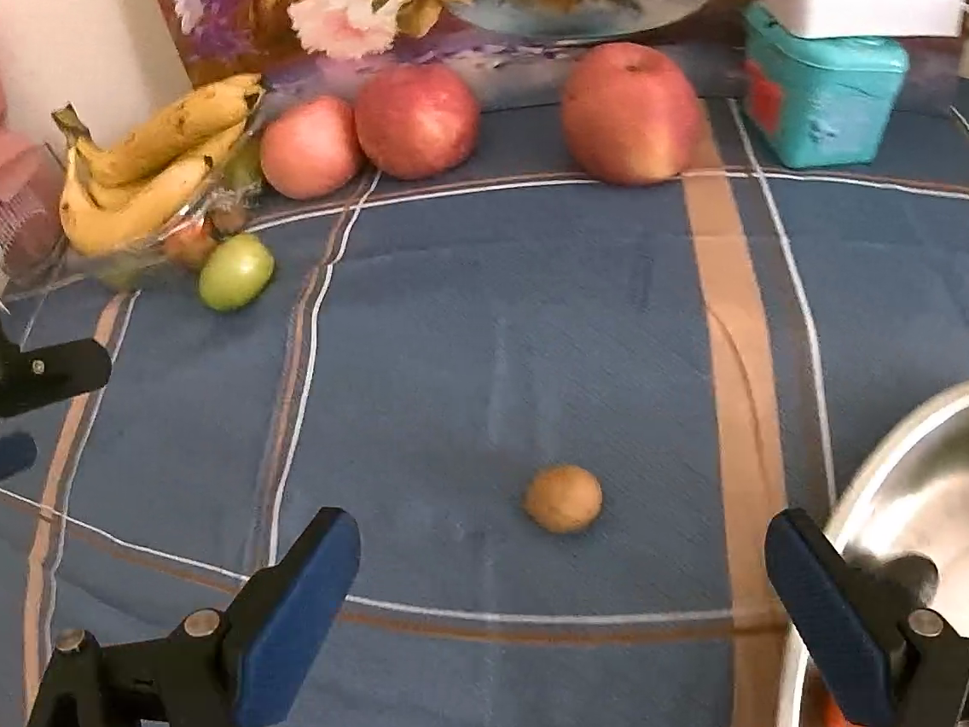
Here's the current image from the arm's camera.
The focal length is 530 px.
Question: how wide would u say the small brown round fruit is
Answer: 2.7 centimeters

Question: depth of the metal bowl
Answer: 16.8 centimeters

